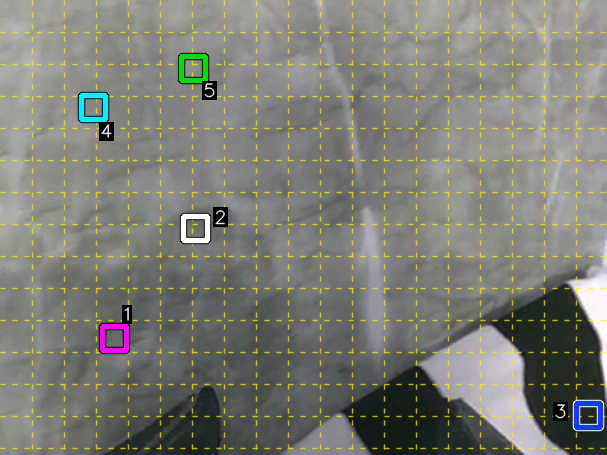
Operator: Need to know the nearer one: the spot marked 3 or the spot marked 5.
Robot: The spot marked 5.
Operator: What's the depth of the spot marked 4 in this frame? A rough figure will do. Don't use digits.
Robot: Fourteen centimetres.
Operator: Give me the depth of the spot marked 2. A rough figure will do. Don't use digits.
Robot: Fifteen centimetres.
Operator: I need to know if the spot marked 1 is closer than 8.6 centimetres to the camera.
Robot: No.
